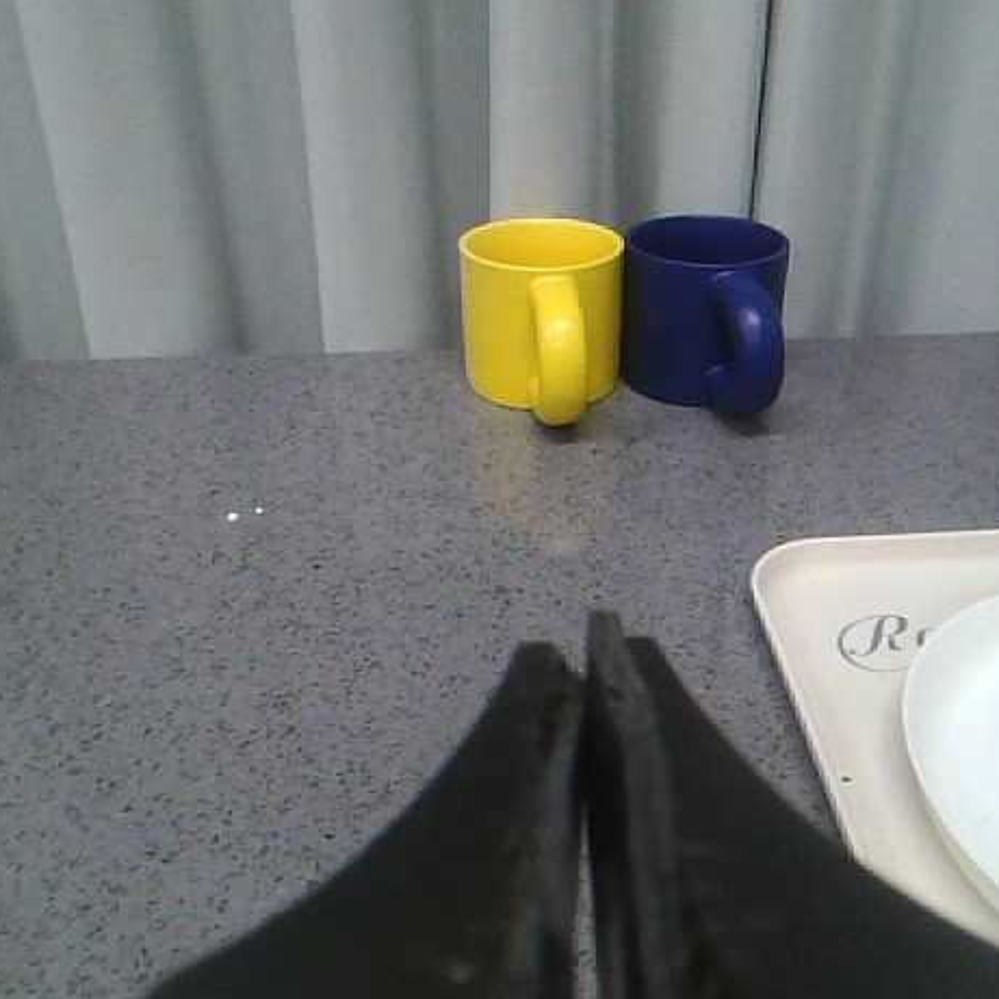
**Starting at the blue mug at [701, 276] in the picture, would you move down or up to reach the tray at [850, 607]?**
Down.

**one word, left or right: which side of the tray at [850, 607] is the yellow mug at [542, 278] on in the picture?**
Left.

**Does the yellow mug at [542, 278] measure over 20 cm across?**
No.

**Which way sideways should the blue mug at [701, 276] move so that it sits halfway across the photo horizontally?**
Left.

